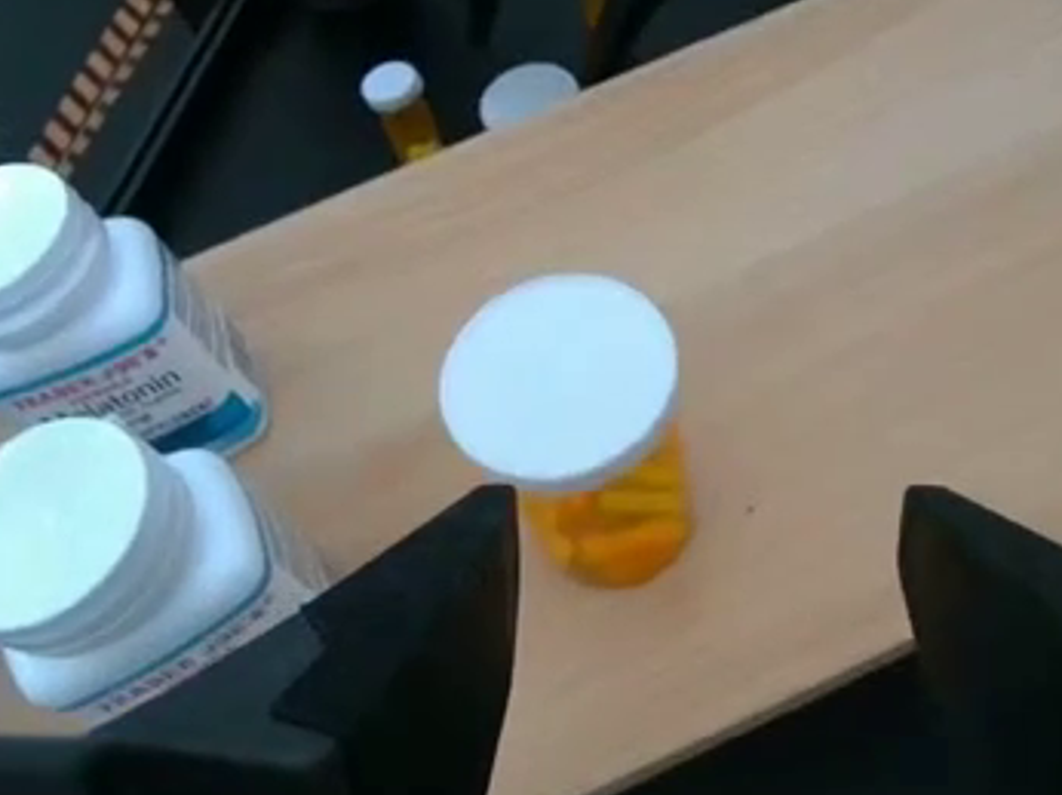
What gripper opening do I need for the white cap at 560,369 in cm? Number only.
4.4
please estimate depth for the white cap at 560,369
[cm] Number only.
18.3
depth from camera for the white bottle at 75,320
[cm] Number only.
21.3
